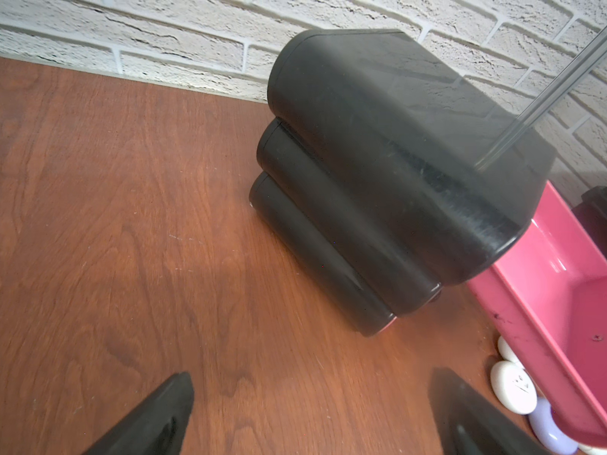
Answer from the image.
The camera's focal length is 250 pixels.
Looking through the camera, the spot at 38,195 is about 26.1 centimetres away.
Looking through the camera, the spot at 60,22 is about 35.8 centimetres away.
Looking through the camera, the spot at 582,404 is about 15.9 centimetres away.
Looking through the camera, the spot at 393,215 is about 16.3 centimetres away.
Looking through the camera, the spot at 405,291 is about 18.5 centimetres away.
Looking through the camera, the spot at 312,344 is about 25.3 centimetres away.
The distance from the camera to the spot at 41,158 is 28.3 centimetres.
